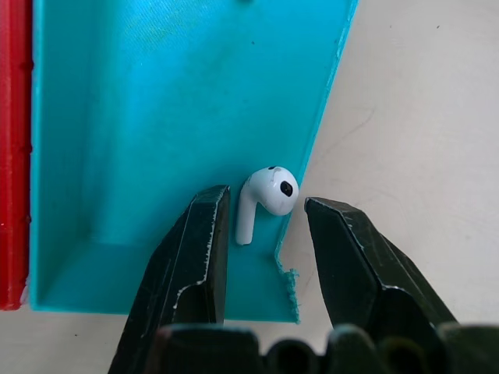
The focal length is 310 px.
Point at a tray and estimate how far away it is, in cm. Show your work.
Pixel: (140, 117)
Edges: (31, 156), (308, 161)
Size in the image = √((308 - 31)² + (161 - 156)²) = 277 px
True size ≈ 7.7 cm
Distance = focal length × true size / size in the image = 310 × 7.7 / 277 = 8.6 cm
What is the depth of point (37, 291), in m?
0.07
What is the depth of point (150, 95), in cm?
8.9
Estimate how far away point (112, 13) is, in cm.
8.2
